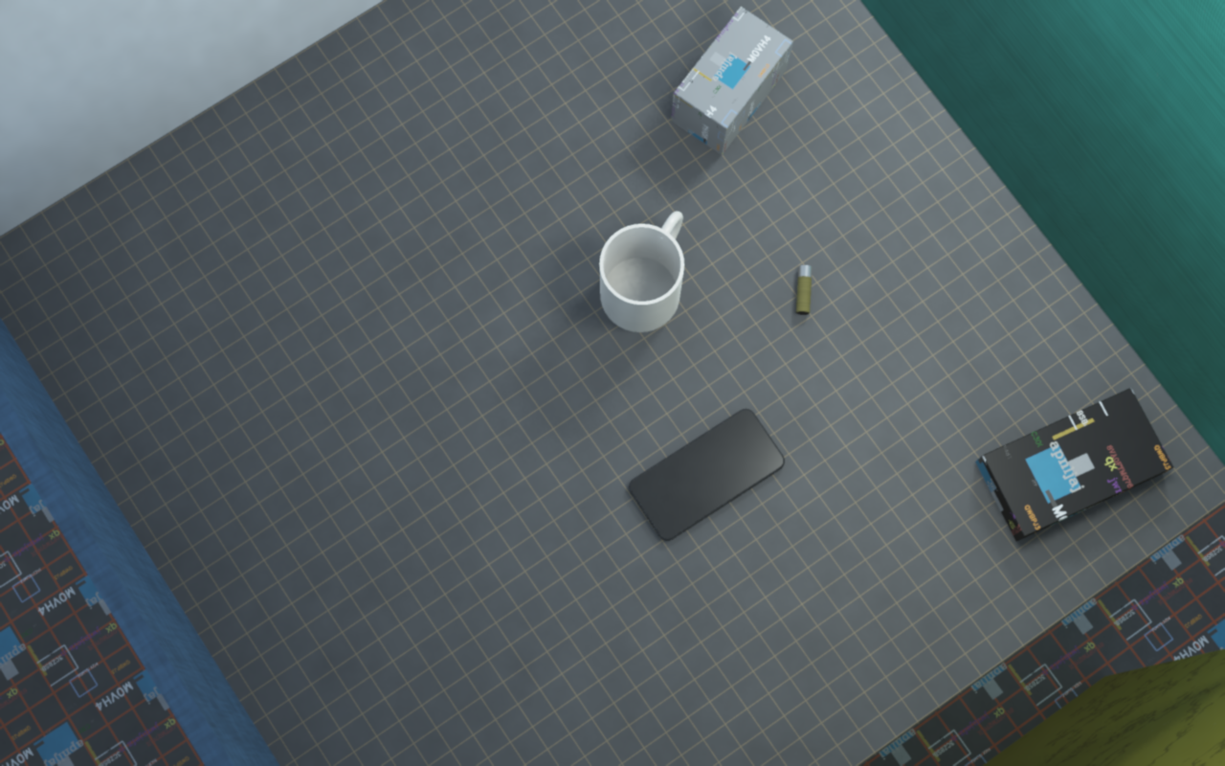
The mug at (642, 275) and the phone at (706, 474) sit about 0.22 meters from each other.
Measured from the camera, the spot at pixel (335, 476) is 1.70 meters away.
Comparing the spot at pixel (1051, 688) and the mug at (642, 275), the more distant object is the spot at pixel (1051, 688).
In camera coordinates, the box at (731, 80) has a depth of 1.72 meters.
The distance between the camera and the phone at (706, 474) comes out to 1.69 meters.
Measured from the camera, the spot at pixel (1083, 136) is 2.08 meters away.
